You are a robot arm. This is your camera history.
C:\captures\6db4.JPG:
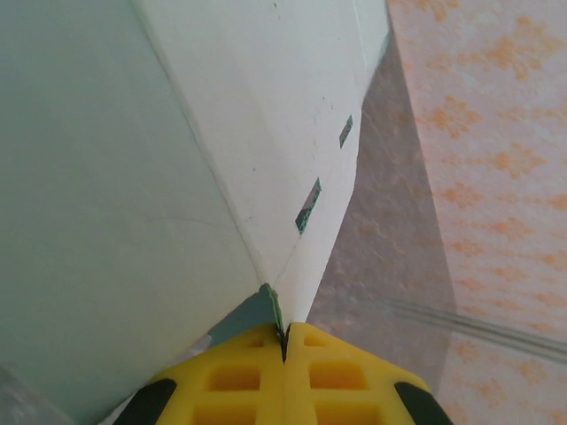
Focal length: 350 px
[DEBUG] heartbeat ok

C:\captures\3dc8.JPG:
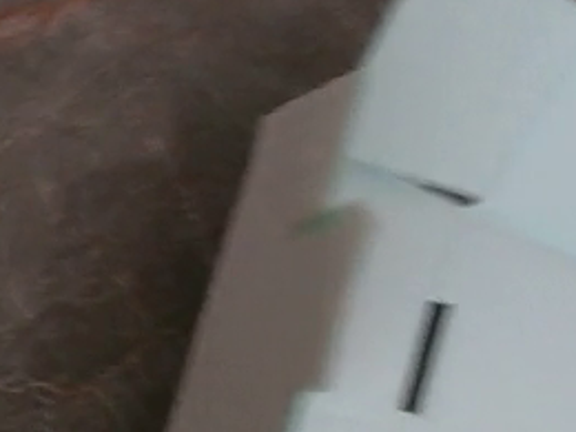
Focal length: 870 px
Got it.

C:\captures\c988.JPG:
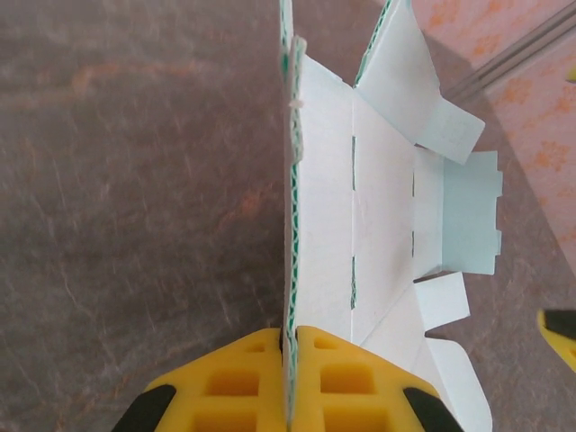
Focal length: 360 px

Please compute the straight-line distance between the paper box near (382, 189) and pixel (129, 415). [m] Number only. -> 0.136
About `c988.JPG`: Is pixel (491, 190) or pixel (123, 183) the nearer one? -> pixel (123, 183)
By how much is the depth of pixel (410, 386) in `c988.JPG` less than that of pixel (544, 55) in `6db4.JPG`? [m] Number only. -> 0.233
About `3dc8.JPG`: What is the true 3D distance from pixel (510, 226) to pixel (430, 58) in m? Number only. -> 0.044
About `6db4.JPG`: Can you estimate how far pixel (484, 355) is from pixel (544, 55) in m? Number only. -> 0.723
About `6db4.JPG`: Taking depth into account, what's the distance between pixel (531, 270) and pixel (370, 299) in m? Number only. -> 0.381
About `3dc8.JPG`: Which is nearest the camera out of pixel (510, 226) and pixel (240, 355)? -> pixel (240, 355)
